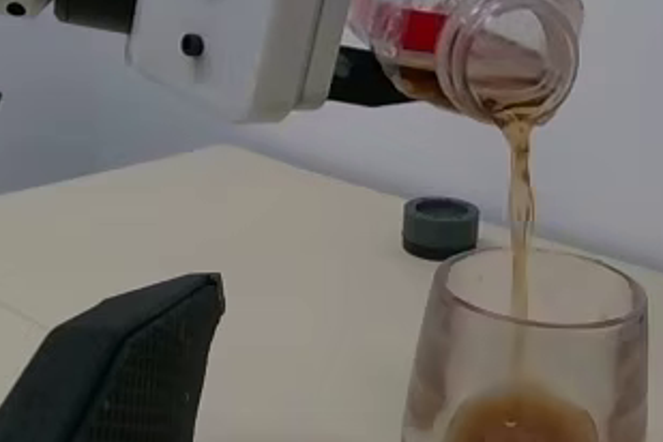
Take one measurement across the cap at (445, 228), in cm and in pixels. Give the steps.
True size ≈ 5.8 cm
Edges: (404, 228), (477, 228)
Apparent size = 477 - 404 = 73 px
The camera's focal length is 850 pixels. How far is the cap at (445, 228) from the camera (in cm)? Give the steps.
Distance from the camera = focal length · true size / apparent size = 850 · 5.8 / 73 = 67.5 cm
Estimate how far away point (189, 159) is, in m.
0.865
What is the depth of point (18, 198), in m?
0.743
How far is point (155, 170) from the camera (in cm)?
83.2
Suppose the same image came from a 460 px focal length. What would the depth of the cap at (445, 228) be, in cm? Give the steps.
Distance from the camera = focal length · true size / apparent size = 460 · 5.8 / 73 = 36.5 cm
